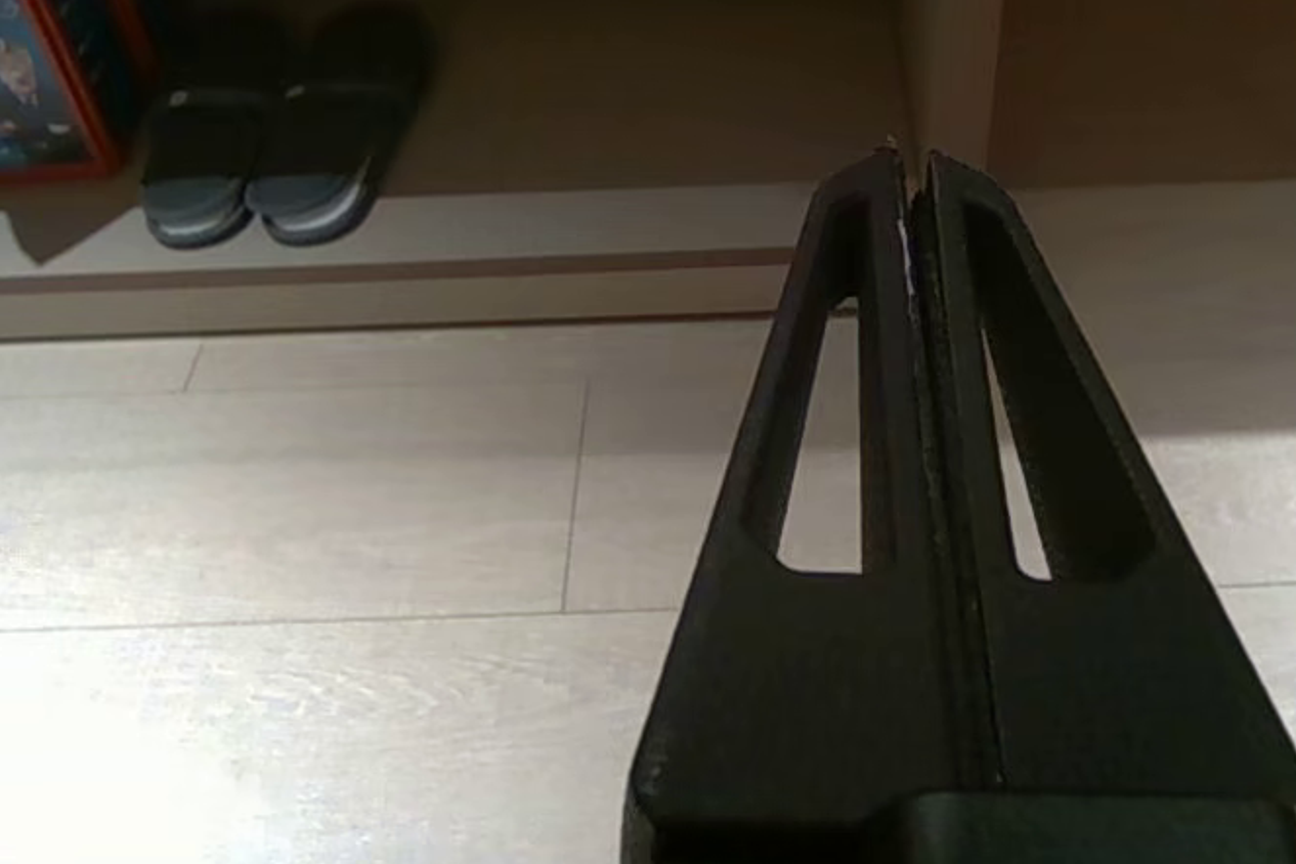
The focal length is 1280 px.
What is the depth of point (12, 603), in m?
0.836
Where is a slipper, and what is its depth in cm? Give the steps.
Pixel: (346, 110)
Endpoints: (283, 96), (396, 150)
Size in pixels = √((396 − 283)² + (150 − 96)²) = 125 px
Actual size ≈ 10.4 cm
Distance from the camera = focal length × actual size / size in pixels = 1280 × 10.4 / 125 = 106.5 cm
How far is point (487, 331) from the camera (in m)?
0.998
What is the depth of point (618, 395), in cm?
95.1
